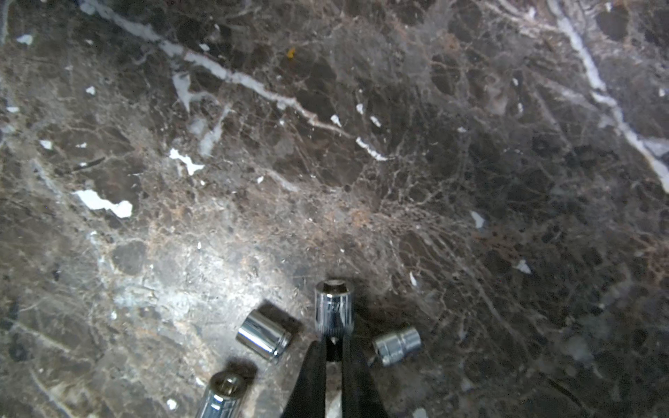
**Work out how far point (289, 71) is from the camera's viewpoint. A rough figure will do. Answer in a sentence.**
The camera is separated from point (289, 71) by 12 cm.

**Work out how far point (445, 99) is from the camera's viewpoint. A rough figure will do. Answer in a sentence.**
The camera is separated from point (445, 99) by 11 cm.

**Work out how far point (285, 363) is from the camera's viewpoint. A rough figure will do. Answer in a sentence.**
The camera is separated from point (285, 363) by 11 cm.

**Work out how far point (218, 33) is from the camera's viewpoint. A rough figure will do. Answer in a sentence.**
The camera is separated from point (218, 33) by 12 cm.

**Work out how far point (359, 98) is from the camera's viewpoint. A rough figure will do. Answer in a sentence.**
The camera is separated from point (359, 98) by 12 cm.

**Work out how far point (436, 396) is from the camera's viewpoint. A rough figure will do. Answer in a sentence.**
The camera is separated from point (436, 396) by 11 cm.

